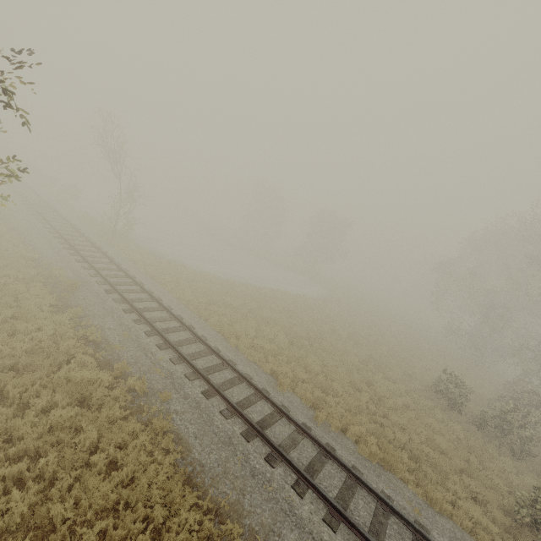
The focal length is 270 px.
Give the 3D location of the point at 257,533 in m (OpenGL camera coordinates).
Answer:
(-0.30, -5.99, -6.15)

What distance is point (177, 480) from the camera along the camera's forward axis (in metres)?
6.50

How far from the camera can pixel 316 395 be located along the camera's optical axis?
12.3 m

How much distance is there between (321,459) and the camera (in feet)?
28.0

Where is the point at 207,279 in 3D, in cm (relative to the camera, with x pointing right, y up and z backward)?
(-496, -70, -2131)

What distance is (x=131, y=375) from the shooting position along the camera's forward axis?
30.4 feet

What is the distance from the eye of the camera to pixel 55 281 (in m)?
13.1

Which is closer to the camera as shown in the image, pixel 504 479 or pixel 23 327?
pixel 23 327

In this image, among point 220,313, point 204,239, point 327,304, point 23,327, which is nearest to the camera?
point 23,327

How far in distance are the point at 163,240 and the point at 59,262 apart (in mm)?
16988

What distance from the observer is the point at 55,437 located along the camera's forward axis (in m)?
6.93

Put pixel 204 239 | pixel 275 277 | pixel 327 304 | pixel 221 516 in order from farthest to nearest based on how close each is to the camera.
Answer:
pixel 204 239
pixel 275 277
pixel 327 304
pixel 221 516

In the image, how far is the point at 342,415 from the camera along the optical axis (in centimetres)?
1216

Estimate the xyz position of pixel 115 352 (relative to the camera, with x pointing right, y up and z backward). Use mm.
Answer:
(-5730, -3044, -9992)

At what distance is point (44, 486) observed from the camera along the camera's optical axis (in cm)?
591

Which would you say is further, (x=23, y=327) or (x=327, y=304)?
(x=327, y=304)

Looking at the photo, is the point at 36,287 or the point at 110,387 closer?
the point at 110,387

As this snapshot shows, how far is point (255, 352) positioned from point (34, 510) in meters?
9.97

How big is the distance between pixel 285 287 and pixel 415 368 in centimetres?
1558

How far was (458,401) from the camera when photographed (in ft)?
52.8
